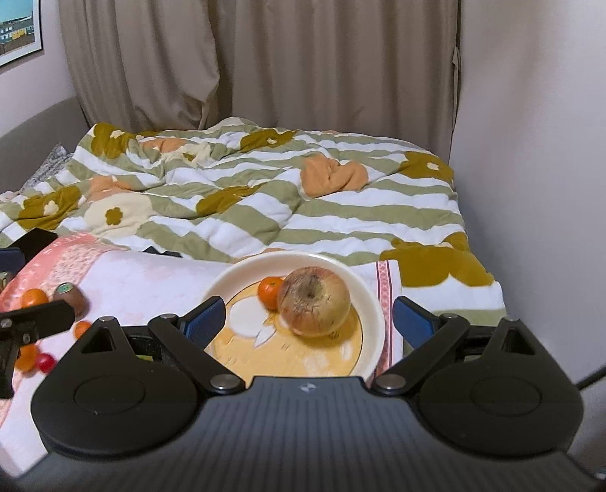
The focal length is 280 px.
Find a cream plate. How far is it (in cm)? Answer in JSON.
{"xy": [373, 302], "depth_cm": 28.6}
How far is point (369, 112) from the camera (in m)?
1.266
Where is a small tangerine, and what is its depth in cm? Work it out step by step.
Pixel: (269, 291)
Endpoints: (265, 308), (272, 276)
Apparent size = √((272 − 265)² + (308 − 276)²) = 33 px
Real size ≈ 3.7 cm
Depth = focal length × real size / apparent size = 280 × 3.7 / 33 = 31.4 cm
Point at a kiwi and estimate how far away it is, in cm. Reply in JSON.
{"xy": [71, 296], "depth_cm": 28.4}
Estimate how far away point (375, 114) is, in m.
1.268
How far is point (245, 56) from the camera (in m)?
1.122
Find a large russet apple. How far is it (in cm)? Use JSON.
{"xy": [313, 300], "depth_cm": 25.8}
